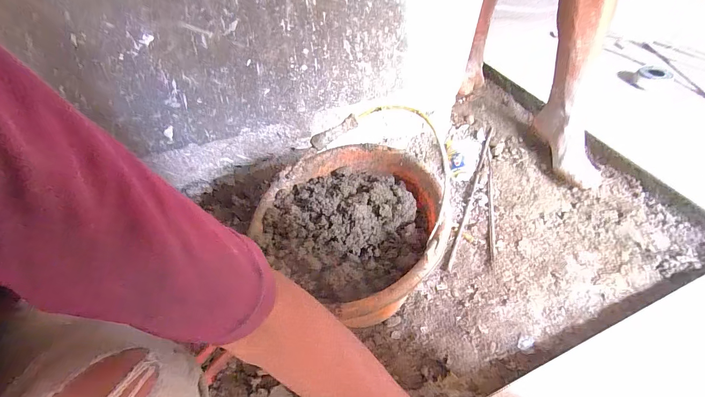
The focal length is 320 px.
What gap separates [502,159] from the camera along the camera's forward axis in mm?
810

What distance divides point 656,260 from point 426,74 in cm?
57.7

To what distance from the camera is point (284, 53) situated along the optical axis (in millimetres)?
534

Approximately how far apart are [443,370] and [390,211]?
0.843ft

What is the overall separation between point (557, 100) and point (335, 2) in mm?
639

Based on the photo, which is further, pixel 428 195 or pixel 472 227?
pixel 472 227

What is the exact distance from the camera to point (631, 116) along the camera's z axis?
101.9 cm

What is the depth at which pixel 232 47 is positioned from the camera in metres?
0.506

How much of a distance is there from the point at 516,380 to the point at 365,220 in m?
0.314

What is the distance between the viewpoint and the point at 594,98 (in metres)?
1.064

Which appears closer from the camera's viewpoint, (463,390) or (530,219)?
(463,390)

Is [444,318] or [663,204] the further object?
[663,204]

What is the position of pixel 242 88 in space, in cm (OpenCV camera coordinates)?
(-19.0, -19.0, 55.5)

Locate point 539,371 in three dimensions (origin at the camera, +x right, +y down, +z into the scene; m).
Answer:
(0.268, 0.248, 0.461)

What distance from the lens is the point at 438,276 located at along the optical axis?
59.1 cm

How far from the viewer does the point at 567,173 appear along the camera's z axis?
2.431 feet

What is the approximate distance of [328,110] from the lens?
644 mm

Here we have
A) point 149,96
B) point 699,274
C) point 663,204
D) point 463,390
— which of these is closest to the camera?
point 463,390

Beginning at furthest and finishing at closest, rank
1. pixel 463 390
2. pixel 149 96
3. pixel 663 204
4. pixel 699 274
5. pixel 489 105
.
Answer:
pixel 489 105 → pixel 663 204 → pixel 699 274 → pixel 149 96 → pixel 463 390

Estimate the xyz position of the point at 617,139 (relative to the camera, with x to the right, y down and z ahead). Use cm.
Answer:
(86.8, -19.3, 105.2)

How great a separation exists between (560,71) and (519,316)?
25.04 inches

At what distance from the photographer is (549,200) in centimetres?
72.6

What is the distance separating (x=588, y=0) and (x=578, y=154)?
32.6cm
